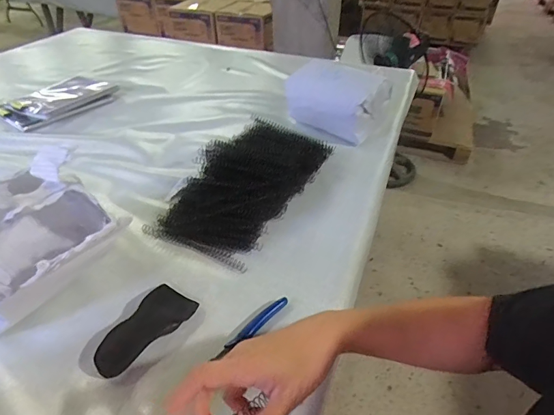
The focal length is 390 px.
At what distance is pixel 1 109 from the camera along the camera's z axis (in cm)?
83.3

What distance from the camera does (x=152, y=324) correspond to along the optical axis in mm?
440

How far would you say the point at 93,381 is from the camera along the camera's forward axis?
0.40 metres

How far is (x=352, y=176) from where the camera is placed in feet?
2.30

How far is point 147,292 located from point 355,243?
0.974ft

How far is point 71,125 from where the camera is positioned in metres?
0.84

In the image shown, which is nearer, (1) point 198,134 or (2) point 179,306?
(2) point 179,306

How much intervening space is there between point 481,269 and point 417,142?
3.019ft

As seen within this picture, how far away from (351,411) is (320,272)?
850mm

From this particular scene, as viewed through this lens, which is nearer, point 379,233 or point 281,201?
point 281,201

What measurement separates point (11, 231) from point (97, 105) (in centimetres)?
49.7

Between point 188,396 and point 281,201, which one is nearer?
point 188,396

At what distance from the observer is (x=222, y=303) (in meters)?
0.47

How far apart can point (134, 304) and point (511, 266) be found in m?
1.59

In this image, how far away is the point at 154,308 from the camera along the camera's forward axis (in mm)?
460

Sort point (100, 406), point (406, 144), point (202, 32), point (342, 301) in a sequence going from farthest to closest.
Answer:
point (406, 144) > point (202, 32) > point (342, 301) > point (100, 406)

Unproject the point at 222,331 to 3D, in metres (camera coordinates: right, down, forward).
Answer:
(-0.062, 0.141, 0.441)

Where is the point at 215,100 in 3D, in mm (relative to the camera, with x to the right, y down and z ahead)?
(-151, -261, 946)

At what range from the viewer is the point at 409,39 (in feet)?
4.98

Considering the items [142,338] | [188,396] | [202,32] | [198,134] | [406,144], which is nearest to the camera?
[188,396]

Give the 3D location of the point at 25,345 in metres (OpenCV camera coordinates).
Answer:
(-0.279, 0.152, 0.429)

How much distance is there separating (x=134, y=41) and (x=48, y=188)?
103.7 centimetres

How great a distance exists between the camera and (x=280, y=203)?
1.867ft
